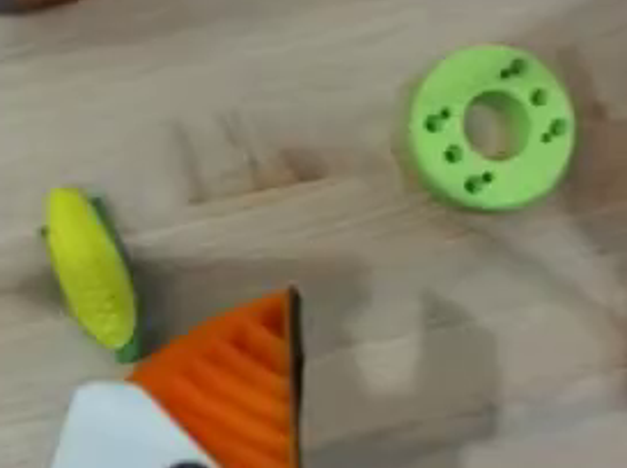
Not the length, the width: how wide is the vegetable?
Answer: 35 mm.
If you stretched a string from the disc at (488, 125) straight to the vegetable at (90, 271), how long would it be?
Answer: 228 mm.
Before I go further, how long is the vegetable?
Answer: 88 mm.
